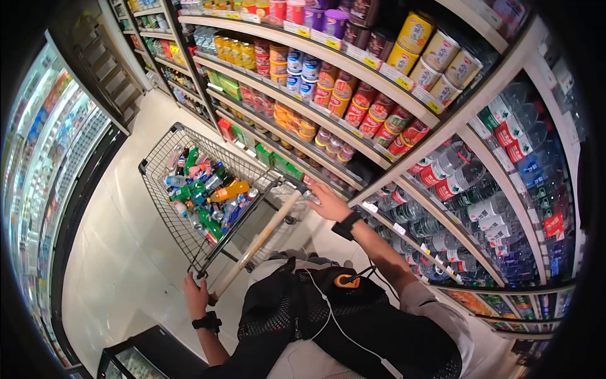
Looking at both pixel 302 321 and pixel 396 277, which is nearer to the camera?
pixel 302 321

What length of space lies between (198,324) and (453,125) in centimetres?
78.1

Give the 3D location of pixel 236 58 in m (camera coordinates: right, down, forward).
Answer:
(-0.268, -0.563, 0.692)

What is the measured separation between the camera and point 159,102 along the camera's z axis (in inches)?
64.25

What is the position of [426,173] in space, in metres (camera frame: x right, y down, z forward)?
(0.464, -0.047, 0.586)

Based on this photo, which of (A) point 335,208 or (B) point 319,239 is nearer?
(A) point 335,208

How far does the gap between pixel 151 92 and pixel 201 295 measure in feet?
7.78

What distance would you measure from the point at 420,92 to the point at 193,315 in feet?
2.69

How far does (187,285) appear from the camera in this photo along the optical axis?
1.458 feet

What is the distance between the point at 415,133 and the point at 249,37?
678 millimetres

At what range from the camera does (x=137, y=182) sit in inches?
52.63

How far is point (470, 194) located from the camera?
51.1cm

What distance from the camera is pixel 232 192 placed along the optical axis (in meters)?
1.01

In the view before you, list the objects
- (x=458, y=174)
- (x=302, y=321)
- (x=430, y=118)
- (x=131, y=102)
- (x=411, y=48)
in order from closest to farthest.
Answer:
1. (x=302, y=321)
2. (x=411, y=48)
3. (x=430, y=118)
4. (x=458, y=174)
5. (x=131, y=102)

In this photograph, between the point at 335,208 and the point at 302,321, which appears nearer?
the point at 302,321

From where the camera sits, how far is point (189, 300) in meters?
0.40

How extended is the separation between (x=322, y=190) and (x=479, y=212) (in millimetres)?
634

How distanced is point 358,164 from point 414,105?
1.728 ft

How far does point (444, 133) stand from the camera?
0.34 m

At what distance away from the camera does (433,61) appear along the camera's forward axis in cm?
28.2

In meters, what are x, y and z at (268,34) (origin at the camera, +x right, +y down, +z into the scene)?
(-0.091, -0.483, 0.477)

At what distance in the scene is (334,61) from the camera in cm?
44.0

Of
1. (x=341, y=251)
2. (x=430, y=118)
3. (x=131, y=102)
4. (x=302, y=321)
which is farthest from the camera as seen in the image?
(x=131, y=102)
